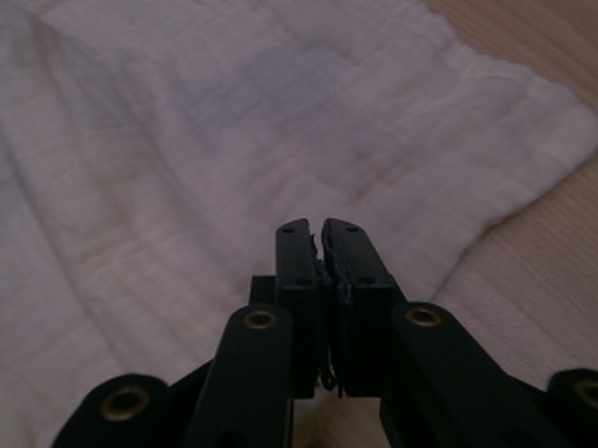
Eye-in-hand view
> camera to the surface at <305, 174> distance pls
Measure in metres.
0.142
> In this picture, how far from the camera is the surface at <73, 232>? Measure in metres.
0.136
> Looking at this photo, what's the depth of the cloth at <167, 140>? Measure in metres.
0.151
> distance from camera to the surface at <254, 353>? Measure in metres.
0.061
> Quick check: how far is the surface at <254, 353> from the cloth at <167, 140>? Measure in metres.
0.112
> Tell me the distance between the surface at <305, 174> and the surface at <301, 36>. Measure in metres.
0.068
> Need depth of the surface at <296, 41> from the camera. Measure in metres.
0.169
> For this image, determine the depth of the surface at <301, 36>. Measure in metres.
0.170
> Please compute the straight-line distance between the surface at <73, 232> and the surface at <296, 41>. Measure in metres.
0.115
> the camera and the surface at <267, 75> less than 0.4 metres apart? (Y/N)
Y
